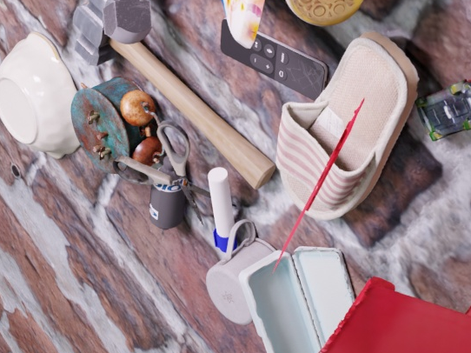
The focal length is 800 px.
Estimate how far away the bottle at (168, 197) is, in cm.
104.4
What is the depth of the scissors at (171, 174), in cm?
98.5
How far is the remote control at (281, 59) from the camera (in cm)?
85.8
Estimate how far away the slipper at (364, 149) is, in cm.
79.2
